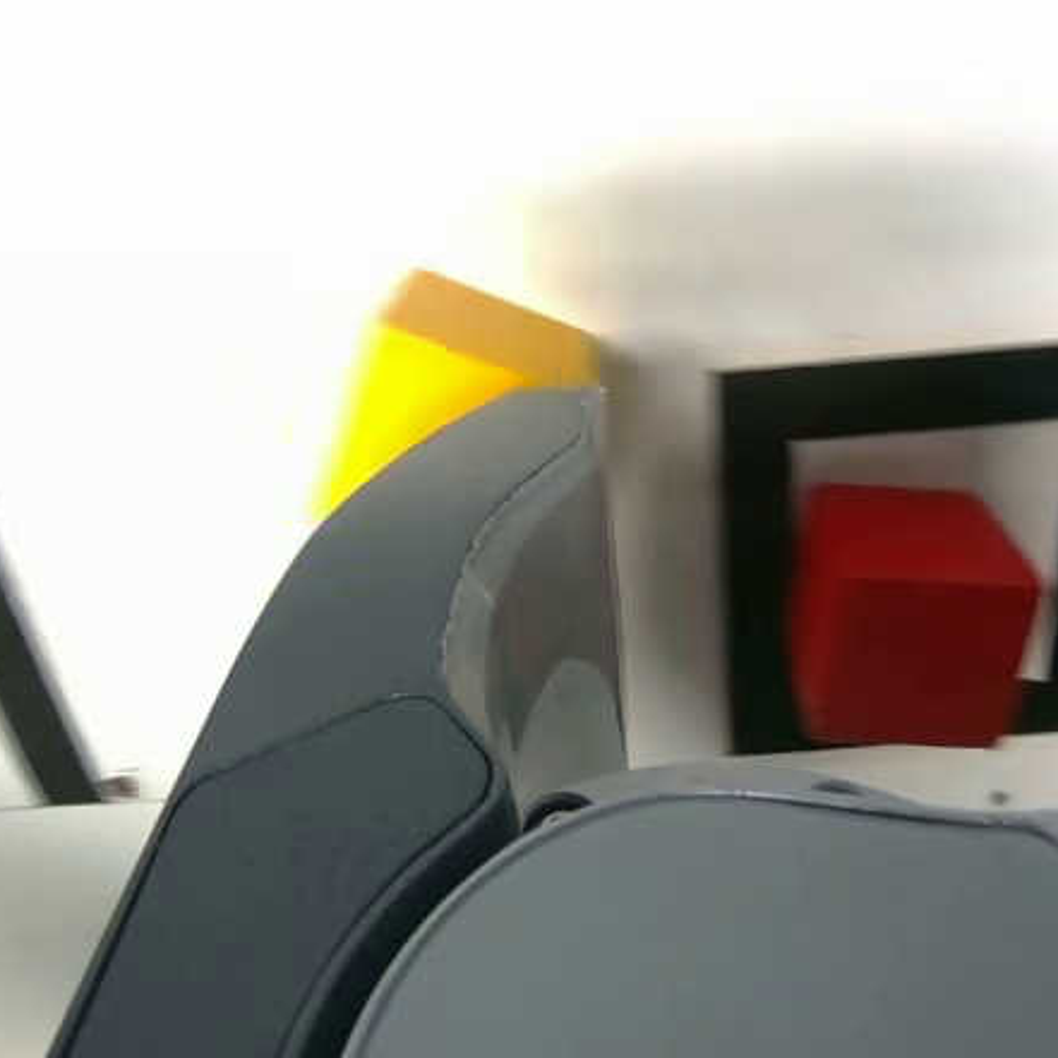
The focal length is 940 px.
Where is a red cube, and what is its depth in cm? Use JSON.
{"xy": [917, 591], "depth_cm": 18.0}
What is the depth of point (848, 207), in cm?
18.5
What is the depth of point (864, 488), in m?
0.210
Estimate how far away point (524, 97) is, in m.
0.177
